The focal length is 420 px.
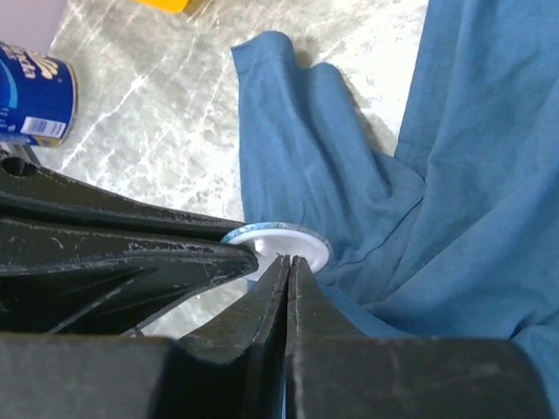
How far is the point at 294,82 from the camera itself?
268mm

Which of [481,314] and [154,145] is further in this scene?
[154,145]

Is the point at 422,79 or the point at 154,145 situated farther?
the point at 154,145

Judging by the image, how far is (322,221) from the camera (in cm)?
25.5

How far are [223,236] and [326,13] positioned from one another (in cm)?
20.1

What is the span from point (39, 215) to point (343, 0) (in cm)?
23.2

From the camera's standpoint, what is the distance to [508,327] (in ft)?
0.608

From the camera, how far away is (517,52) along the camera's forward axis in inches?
8.10

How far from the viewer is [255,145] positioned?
0.310 metres

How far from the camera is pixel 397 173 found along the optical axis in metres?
0.232

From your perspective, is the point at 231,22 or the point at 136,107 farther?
the point at 136,107

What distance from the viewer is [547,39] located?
19.8 cm

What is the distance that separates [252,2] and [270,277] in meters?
0.271

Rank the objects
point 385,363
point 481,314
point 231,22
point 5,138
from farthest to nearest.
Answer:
point 5,138 > point 231,22 > point 481,314 > point 385,363

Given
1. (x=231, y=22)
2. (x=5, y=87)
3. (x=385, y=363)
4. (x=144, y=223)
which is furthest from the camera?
(x=5, y=87)

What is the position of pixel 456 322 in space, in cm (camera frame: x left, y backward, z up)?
(-8.4, -19.1, -5.4)

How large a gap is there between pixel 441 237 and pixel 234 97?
20.4 centimetres

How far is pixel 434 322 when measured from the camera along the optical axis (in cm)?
19.1

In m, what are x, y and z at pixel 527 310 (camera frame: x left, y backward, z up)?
(-0.119, -0.189, -0.048)

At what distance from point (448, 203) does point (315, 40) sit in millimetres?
155

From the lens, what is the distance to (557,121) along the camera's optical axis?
0.171 meters

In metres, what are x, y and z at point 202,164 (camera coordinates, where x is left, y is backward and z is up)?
(0.064, -0.350, 0.037)

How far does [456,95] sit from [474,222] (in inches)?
2.61
